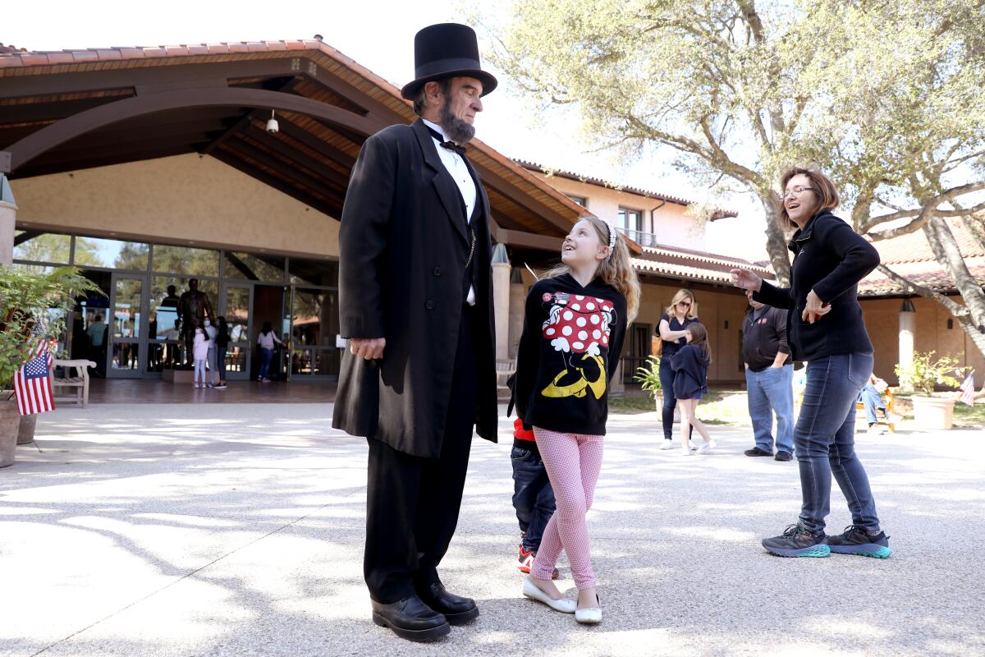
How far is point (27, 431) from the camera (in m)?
5.809
